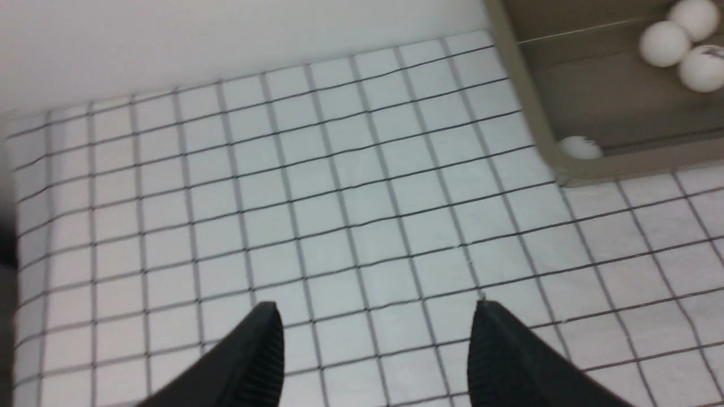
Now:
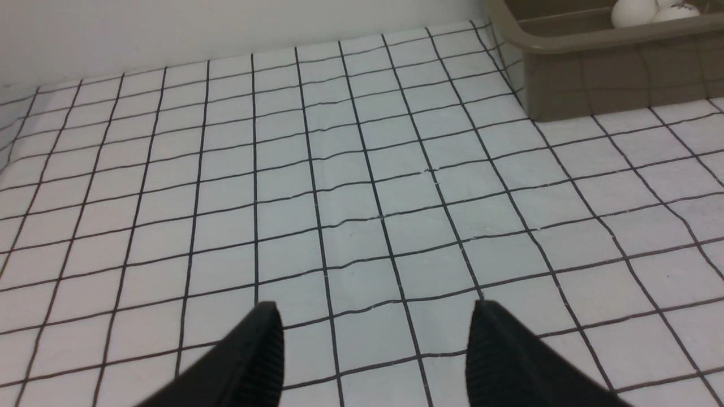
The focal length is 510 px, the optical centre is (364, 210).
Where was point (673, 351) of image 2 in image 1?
out of view
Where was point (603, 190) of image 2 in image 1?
[622, 279]
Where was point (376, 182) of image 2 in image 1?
[409, 261]
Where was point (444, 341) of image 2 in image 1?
out of view
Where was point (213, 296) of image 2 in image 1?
hidden
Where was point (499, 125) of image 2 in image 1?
[527, 189]
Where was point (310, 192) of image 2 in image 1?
[347, 273]
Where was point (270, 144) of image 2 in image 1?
[300, 208]
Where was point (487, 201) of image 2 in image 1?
[514, 290]
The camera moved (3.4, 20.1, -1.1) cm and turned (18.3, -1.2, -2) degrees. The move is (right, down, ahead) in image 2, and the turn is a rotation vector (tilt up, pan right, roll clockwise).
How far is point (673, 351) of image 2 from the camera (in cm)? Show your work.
In image 1: out of view, so can't triangulate
Depth by eye ≈ 28.6 cm
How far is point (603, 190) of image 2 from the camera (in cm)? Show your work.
In image 1: (622, 279)
Lens distortion: small
Without the rotation = (622, 279) rotated by (-18.3, 1.2, 2) degrees = (658, 472)
Shift in y = 472 − 190 = 282 px
Pixels from centre = 472 − 210 = 262 px
Depth = (focal length × move down − pixels from centre × move ahead) / shift = (510 × 20.1 − 262 × (-1.1)) / 282 = (10251 − (-288.2)) / 282 = 10539.2 / 282 = 37.4 cm
